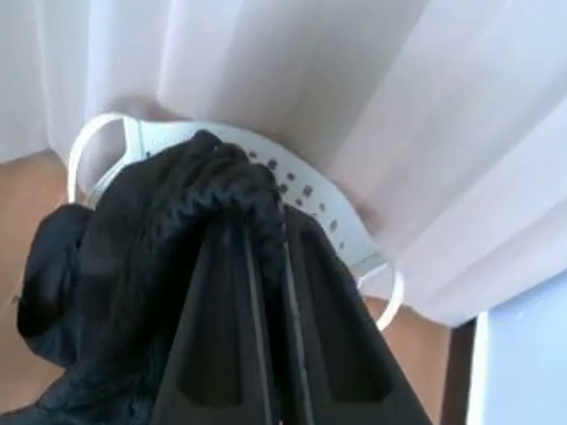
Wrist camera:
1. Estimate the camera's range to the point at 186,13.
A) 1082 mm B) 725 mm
B
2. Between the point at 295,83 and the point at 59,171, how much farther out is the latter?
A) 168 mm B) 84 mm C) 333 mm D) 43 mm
C
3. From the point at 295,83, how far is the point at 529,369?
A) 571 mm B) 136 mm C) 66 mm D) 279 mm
A
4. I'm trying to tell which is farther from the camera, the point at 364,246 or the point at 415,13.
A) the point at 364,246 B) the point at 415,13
A
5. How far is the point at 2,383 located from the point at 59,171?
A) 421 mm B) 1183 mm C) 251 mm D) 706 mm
A
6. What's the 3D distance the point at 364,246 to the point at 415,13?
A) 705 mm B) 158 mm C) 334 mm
C
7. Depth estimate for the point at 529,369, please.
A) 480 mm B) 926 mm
B
